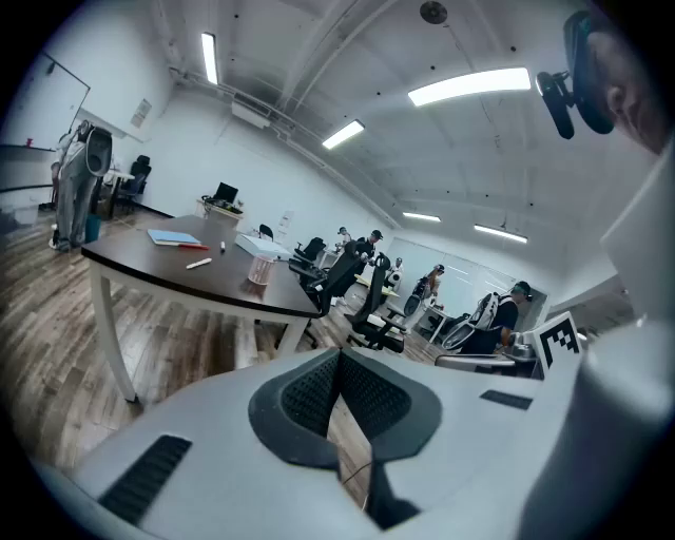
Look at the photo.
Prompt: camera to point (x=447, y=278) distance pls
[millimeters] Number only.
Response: 4056

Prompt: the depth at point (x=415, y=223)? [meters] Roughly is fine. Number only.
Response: 5.41

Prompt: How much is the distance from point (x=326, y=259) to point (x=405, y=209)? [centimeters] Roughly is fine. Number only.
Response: 337

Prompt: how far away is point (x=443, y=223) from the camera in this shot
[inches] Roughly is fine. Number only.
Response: 183

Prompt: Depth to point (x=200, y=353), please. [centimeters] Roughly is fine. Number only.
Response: 79

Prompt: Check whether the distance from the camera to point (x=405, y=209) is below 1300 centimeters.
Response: yes

